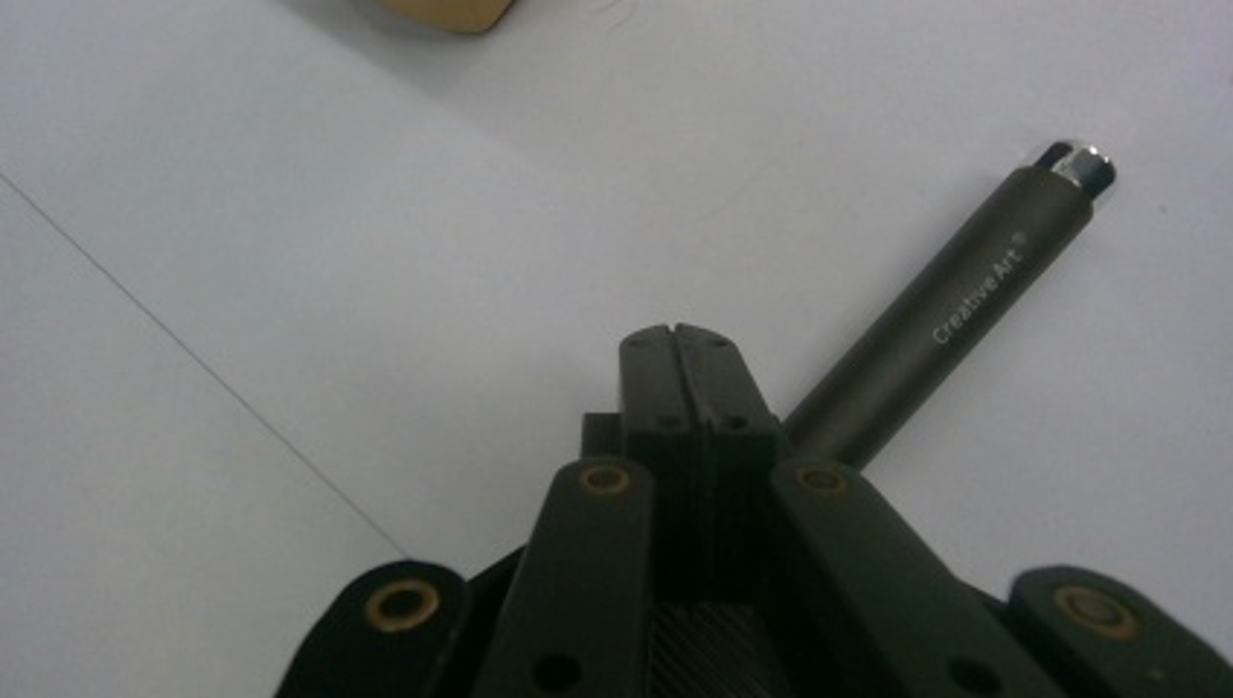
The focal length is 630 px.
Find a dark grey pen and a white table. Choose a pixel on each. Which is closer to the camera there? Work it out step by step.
Dark grey pen: pixel (943, 301), depth ≈ 13.1 cm
White table: pixel (295, 219), depth ≈ 17.6 cm
Compare the depths: 13.1 < 17.6
Closer to the camera: dark grey pen
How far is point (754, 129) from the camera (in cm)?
16.4
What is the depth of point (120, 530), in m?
0.163
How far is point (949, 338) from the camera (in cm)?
13.1
